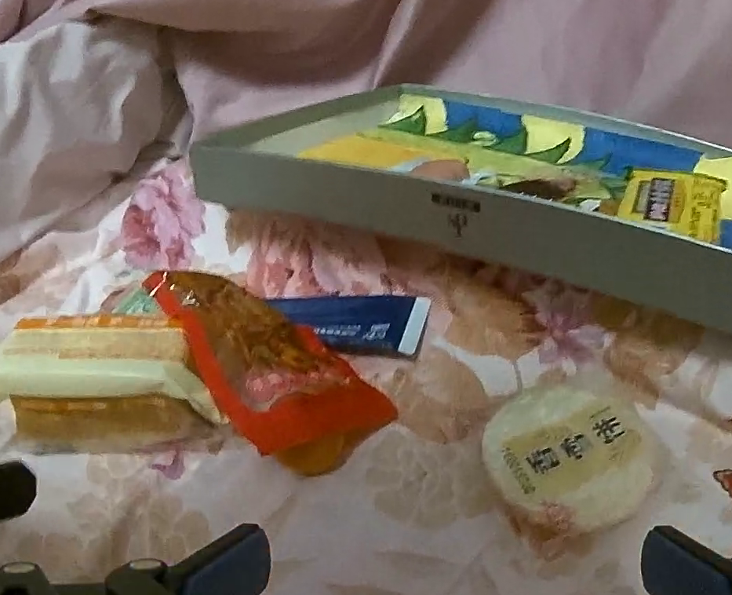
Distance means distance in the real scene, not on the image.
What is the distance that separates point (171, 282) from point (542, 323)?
18.8 cm

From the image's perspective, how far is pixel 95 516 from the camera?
0.225 m

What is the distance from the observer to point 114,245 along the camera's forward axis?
0.408 meters

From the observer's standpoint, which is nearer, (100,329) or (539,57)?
(100,329)

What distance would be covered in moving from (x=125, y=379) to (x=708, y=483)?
25.2 cm

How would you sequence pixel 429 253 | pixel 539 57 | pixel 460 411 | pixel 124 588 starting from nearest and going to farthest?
pixel 124 588, pixel 460 411, pixel 429 253, pixel 539 57

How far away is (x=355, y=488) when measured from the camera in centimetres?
23.3

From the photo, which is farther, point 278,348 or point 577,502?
point 278,348

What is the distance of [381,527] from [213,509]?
7.1 centimetres

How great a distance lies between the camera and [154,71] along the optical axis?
1.587 feet

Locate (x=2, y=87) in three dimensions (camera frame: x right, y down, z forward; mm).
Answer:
(-290, -175, 372)

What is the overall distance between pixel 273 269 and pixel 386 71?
0.895 ft

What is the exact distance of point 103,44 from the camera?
17.09 inches

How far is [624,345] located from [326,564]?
0.164 metres

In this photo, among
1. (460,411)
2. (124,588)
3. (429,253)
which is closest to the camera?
(124,588)

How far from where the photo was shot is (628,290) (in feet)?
0.716

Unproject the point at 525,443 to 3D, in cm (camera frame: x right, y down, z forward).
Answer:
(6.4, 5.8, 22.2)

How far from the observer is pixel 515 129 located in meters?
0.459

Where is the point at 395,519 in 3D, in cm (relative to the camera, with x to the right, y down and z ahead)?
(1.0, 8.7, 21.7)

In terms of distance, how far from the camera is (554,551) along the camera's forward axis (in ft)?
0.641

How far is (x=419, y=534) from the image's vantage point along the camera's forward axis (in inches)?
8.29

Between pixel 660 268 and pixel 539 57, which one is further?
pixel 539 57

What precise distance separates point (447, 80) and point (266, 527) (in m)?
0.501
